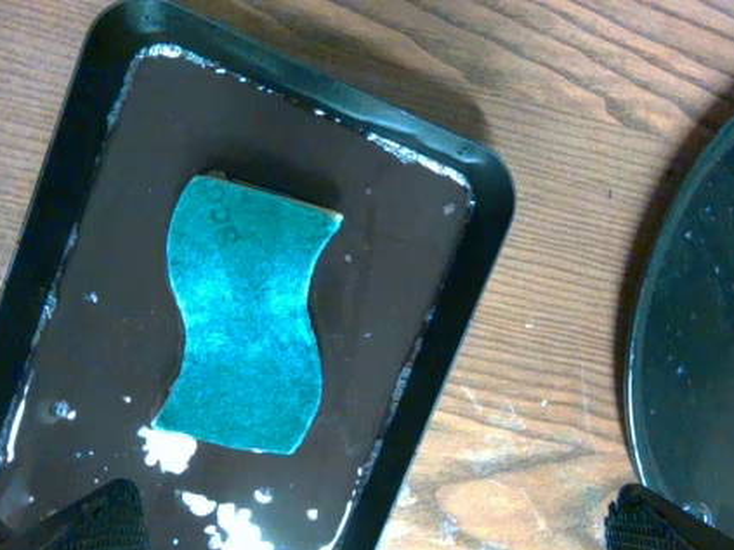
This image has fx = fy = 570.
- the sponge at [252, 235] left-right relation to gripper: left
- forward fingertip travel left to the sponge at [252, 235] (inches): 6.5
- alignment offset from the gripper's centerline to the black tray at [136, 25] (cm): left: 10.3, up: 7.8
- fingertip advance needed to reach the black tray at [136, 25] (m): 0.198
